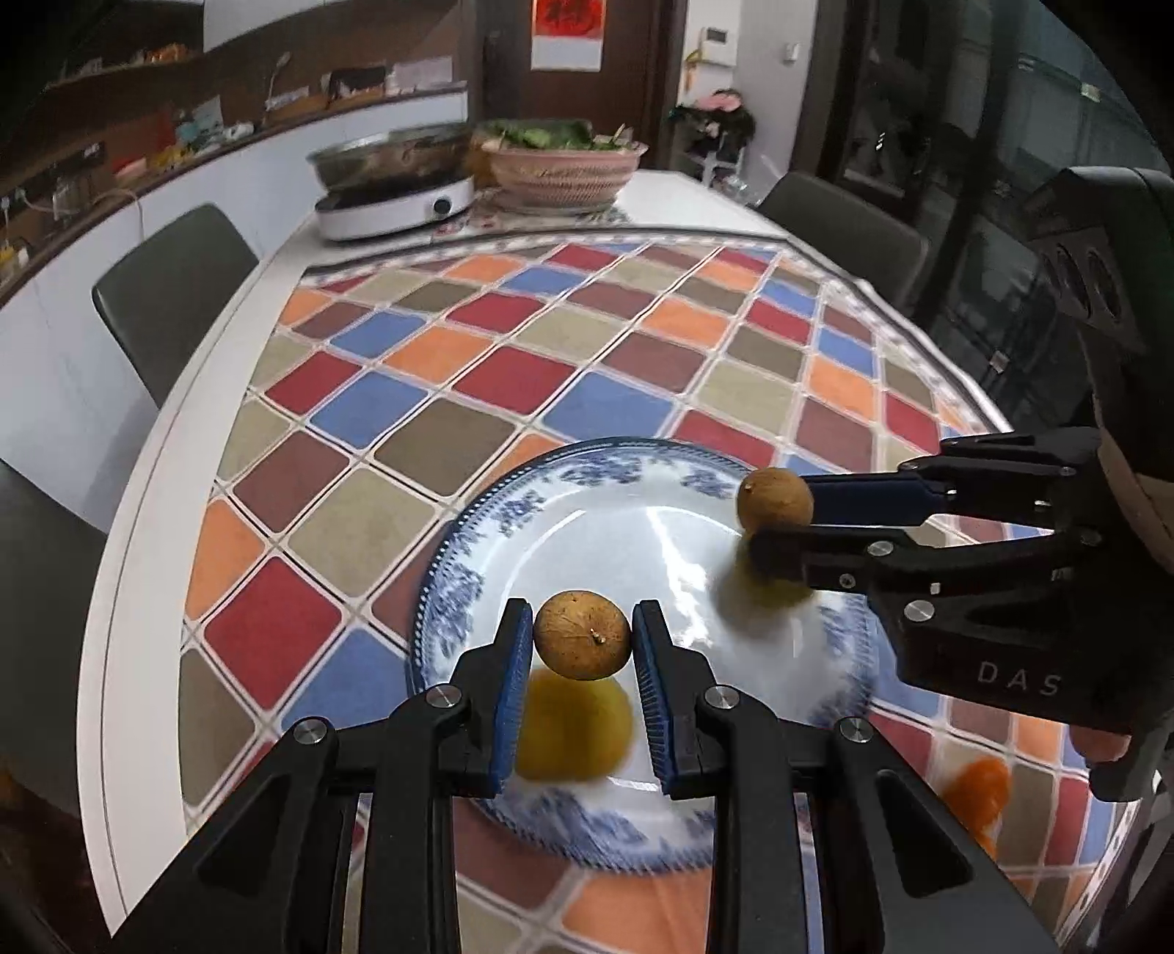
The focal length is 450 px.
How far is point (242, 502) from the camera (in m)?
0.234
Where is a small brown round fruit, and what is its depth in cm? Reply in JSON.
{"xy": [582, 635], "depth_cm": 11.8}
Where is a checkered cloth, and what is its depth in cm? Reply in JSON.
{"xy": [513, 382], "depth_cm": 31.0}
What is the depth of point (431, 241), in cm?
50.2
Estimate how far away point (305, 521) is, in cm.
22.9
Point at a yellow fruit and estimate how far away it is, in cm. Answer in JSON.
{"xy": [577, 726], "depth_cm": 13.5}
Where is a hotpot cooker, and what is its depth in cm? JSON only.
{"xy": [396, 191], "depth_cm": 47.6}
